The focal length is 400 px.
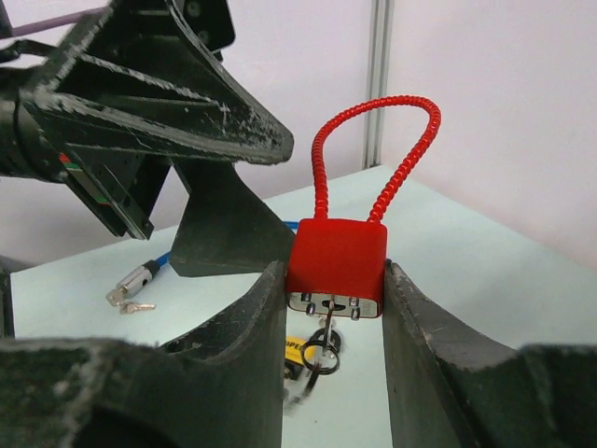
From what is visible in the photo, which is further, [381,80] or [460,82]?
[381,80]

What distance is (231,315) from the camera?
3.76 inches

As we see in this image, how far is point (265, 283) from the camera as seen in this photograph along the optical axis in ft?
0.394

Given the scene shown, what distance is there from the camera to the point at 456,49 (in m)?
0.671

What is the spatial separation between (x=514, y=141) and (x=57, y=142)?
653mm

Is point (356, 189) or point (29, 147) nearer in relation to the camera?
point (29, 147)

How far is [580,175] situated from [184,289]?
23.14 inches

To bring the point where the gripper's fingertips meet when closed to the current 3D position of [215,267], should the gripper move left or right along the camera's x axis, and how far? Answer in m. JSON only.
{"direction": "left", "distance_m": 0.058}

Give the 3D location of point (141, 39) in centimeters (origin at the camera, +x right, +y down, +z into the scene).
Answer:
(-6.3, -7.5, 16.9)

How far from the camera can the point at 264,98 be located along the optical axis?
758 millimetres

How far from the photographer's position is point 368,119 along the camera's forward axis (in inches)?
35.33

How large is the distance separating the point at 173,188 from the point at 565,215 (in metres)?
0.656

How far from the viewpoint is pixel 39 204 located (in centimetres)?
64.5

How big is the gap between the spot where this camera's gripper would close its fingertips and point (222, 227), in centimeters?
9.8

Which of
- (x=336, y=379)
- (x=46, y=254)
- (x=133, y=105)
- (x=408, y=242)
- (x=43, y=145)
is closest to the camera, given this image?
(x=133, y=105)

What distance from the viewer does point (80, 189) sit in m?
0.178

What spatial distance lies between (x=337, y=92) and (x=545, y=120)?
40.9cm

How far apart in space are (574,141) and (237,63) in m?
0.551

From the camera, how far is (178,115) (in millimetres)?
146

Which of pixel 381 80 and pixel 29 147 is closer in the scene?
pixel 29 147

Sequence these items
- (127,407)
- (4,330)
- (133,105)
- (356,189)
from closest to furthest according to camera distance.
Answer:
(127,407) → (133,105) → (4,330) → (356,189)

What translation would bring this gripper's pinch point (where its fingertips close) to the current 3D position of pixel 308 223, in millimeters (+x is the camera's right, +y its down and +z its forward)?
(-11, -18, -5)

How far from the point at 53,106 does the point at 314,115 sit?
2.393ft

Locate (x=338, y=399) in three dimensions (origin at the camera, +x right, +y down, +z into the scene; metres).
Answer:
(0.041, 0.178, 0.402)

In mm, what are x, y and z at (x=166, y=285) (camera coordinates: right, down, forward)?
(-178, 83, 567)

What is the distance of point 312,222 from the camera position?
0.144 meters

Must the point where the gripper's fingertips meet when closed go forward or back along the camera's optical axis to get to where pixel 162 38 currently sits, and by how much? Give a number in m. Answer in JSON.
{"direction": "forward", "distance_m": 0.020}
